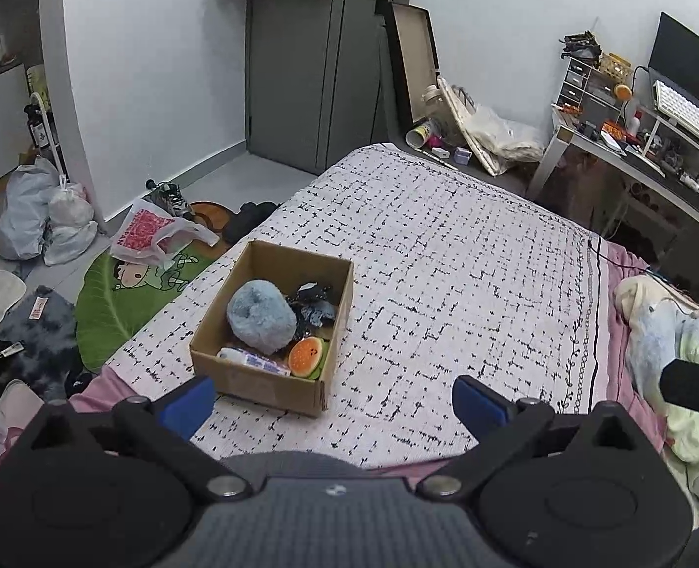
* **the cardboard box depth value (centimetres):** 37.5
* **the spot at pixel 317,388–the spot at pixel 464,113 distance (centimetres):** 98.6
